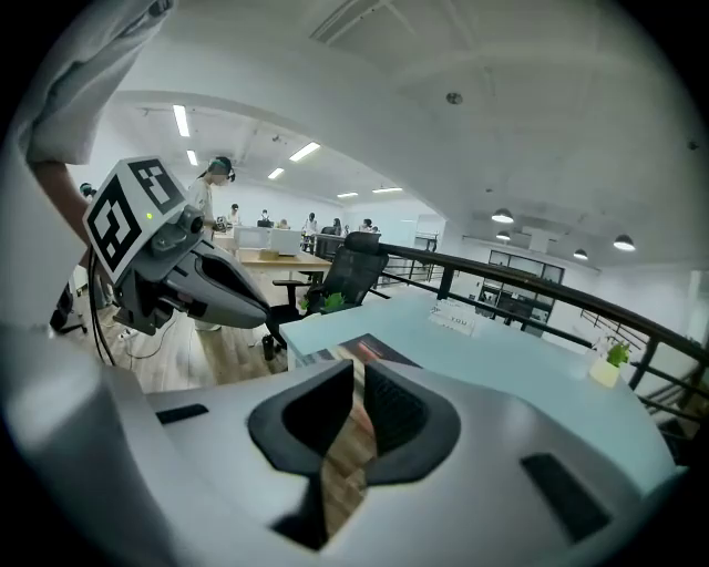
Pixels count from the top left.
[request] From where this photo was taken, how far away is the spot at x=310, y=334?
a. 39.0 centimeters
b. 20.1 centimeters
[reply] a
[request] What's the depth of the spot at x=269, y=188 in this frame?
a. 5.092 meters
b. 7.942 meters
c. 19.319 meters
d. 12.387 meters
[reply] a
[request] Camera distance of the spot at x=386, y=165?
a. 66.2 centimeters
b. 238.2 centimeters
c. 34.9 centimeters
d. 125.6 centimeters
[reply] b
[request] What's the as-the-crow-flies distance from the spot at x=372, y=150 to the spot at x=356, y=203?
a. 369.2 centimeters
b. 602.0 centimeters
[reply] a
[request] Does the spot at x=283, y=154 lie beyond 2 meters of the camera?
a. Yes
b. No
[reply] a
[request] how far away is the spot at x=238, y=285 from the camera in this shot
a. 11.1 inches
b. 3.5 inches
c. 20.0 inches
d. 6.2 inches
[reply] d
